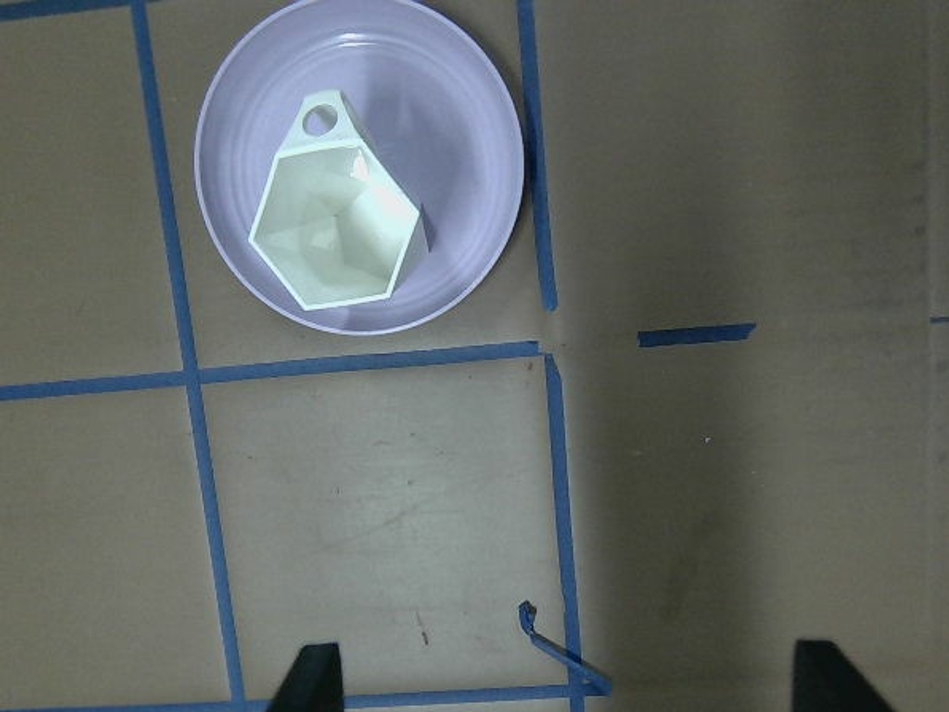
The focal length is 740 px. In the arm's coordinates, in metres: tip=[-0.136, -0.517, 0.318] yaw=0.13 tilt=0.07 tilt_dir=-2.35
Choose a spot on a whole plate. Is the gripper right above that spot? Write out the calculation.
Whole plate: pixel (480, 160)
Going straight down, the gripper lands at: (561, 399)
Error right in the picture ~ -0.050 m
Error up in the picture ~ 0.150 m
Picture right, in the arm's axes = (cos(yaw), sin(yaw)) = (cos(0.13), sin(0.13)) = (0.992, 0.130)
Picture up, in the arm's axes = (-sin(yaw), cos(yaw)) = (-0.130, 0.992)
Move = error right * picture right + error up * picture up = -0.050 * (0.992, 0.130) + 0.150 * (-0.130, 0.992) = (-0.069, 0.142) m
New position = tip + move = (-0.136, -0.517) + (-0.069, 0.142) = (-0.205, -0.375) m
Length of the move = sqrt((-0.069)**2 + 0.142**2) = 0.158 m
Lined up (within 0.02 m)? 0.158 >= 0.02, so no
